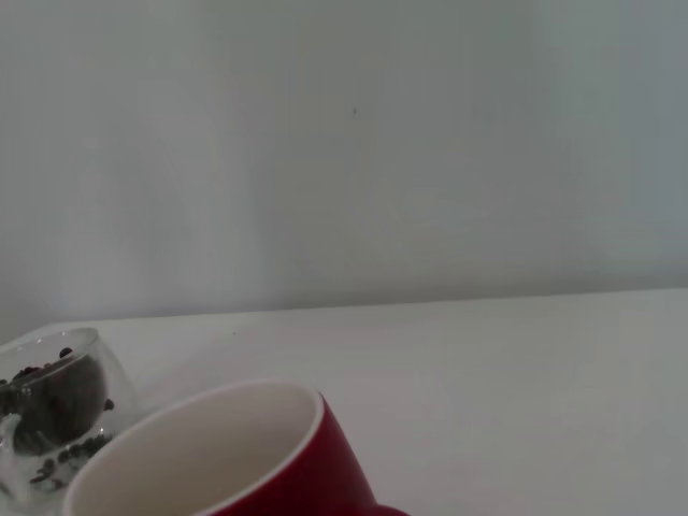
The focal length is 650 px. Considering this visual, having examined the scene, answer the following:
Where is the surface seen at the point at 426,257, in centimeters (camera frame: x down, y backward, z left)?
(-0.2, -55.4, -6.4)

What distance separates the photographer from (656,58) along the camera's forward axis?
0.444 metres

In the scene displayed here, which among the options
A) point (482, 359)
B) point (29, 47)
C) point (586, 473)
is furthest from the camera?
point (29, 47)

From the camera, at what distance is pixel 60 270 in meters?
0.724

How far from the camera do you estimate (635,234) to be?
1.629ft

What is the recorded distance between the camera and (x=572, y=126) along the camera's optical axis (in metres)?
0.479

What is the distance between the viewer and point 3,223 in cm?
72.7

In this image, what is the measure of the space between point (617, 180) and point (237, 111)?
31.2 centimetres

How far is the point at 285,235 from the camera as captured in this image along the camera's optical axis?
1.954ft

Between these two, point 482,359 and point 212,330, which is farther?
point 212,330

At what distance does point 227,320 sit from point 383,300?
0.163m

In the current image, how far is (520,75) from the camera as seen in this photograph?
472mm

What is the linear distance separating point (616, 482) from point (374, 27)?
1.149ft

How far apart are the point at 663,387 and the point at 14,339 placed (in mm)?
727

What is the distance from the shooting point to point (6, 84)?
25.41 inches

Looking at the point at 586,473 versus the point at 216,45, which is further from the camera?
the point at 216,45

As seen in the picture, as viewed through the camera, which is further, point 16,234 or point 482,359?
point 16,234

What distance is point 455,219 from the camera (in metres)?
0.532

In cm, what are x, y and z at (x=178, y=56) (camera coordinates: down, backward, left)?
(-17.4, -56.0, 14.7)

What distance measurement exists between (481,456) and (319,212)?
288mm

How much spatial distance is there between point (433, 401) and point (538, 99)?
0.766 feet

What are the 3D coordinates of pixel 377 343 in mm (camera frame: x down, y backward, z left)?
(65, -506, -21)

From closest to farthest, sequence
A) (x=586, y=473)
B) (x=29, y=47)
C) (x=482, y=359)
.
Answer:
(x=586, y=473) → (x=482, y=359) → (x=29, y=47)
